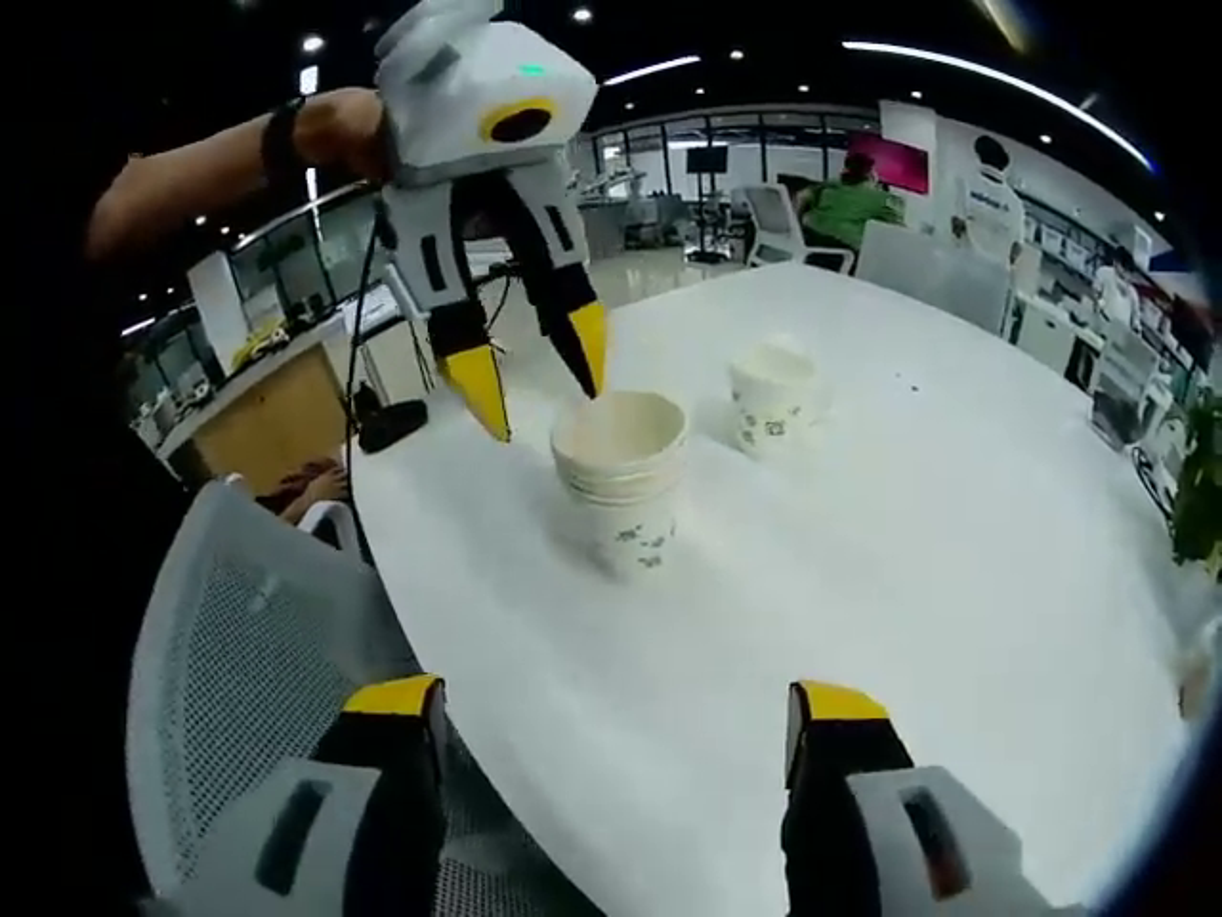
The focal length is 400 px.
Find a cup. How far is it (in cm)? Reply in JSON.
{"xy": [617, 444], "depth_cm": 24.3}
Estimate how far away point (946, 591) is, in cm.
21.6
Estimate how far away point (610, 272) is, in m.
3.637
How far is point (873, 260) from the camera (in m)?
0.780
